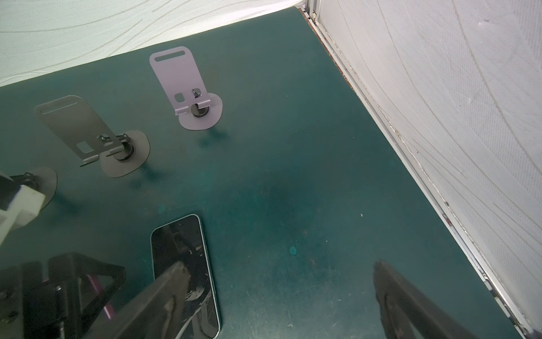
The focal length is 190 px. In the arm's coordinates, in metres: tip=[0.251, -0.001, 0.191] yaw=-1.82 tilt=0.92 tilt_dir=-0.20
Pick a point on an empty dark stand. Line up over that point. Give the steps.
Empty dark stand: at (79, 129)
Spot straight below the gripper: (284, 266)
Gap right in the picture ≈ -0.278 m
Gap up in the picture ≈ 0.158 m
Picture right, in the arm's axes = (cos(yaw), sin(yaw)) = (cos(-1.82), sin(-1.82)) = (-0.247, -0.969)
Picture up, in the arm's axes = (-sin(yaw), cos(yaw)) = (0.969, -0.247)
Move = gap right × picture right + gap up × picture up = -0.278 × (-0.247, -0.969) + 0.158 × (0.969, -0.247) = (0.222, 0.230) m
Target = tip + move = (0.251, -0.001) + (0.222, 0.230) = (0.473, 0.229) m
Distance to move = √(0.222² + 0.230²) = 0.320 m
Lined up to begin with (within 0.02 m)? 0.320 ≥ 0.02, so no
